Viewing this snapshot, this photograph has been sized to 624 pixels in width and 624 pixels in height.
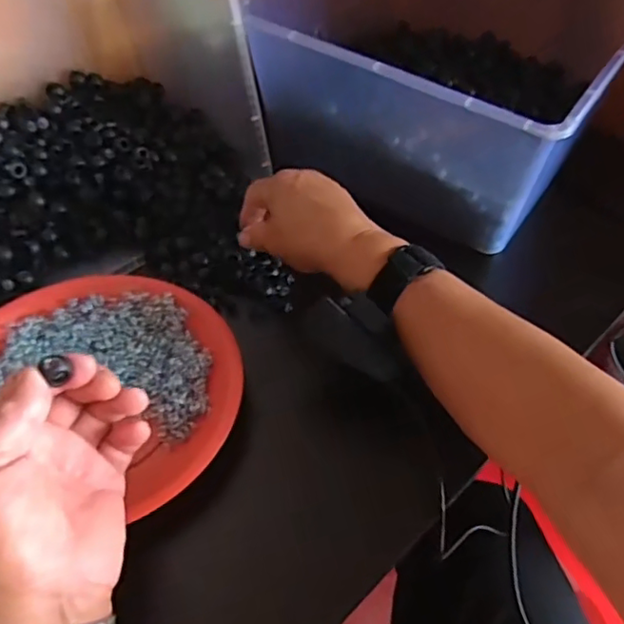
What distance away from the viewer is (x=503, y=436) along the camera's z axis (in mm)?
322

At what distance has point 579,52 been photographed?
2.006 ft

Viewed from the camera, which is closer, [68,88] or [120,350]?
[120,350]

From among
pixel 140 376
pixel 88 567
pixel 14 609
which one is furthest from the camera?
pixel 140 376

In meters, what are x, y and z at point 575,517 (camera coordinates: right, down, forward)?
(0.136, 0.106, 0.290)

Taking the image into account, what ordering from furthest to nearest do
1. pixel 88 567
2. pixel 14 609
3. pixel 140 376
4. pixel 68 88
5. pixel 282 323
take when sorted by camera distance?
pixel 68 88
pixel 282 323
pixel 140 376
pixel 88 567
pixel 14 609

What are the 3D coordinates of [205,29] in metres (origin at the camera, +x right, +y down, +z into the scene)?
(-0.091, -0.245, 0.530)

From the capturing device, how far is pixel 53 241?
496mm

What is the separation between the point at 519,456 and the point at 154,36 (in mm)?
479

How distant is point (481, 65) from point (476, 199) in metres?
0.192

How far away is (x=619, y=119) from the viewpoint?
0.646 meters

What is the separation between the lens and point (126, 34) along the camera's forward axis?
56.4cm

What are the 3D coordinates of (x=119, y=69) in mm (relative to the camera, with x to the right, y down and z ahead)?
(-179, -227, 579)

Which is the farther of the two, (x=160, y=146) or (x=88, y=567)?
(x=160, y=146)

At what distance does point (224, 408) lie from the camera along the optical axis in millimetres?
392

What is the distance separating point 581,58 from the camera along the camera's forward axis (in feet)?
2.006

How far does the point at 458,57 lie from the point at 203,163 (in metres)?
0.275

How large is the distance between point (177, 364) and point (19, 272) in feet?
0.503

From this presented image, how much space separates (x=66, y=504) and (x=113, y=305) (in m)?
0.193

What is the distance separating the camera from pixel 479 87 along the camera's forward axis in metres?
0.550

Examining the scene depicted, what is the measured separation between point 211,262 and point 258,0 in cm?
22.9

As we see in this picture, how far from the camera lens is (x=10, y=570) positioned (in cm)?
24.8

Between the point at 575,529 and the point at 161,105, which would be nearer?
the point at 575,529
